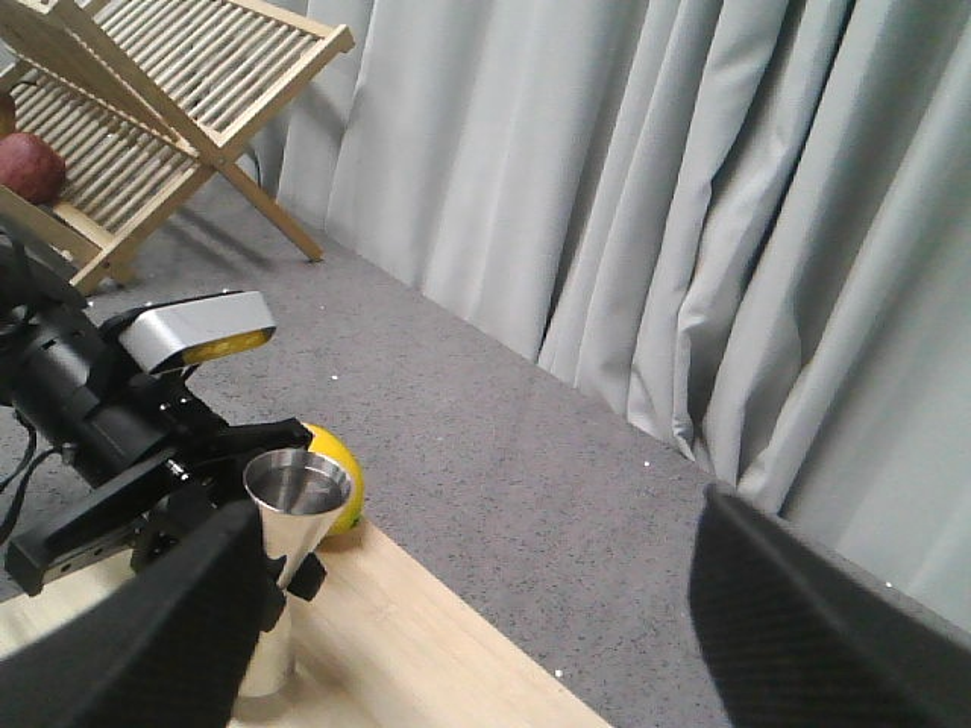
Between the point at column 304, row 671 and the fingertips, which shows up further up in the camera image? the fingertips
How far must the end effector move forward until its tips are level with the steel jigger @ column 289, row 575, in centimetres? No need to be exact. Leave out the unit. 18
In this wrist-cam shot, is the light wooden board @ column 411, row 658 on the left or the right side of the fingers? left
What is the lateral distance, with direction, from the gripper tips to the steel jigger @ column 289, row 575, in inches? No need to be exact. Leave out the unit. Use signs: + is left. 4
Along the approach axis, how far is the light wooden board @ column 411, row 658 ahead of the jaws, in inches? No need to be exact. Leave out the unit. 9
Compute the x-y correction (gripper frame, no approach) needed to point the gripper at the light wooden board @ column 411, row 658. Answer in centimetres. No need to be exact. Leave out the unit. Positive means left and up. 4, -24
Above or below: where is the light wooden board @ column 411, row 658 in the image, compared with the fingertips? below
